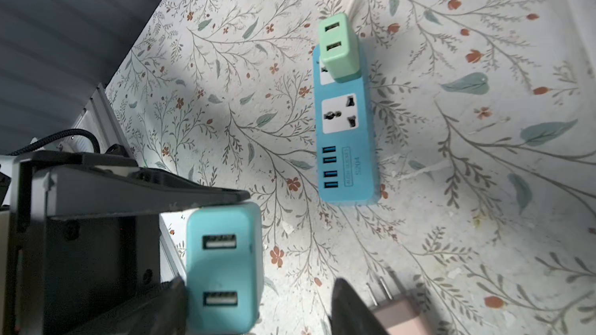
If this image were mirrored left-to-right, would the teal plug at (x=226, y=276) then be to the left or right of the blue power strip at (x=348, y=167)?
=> right
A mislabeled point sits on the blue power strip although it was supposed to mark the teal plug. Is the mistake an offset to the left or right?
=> right
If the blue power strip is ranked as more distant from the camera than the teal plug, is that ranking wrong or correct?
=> correct
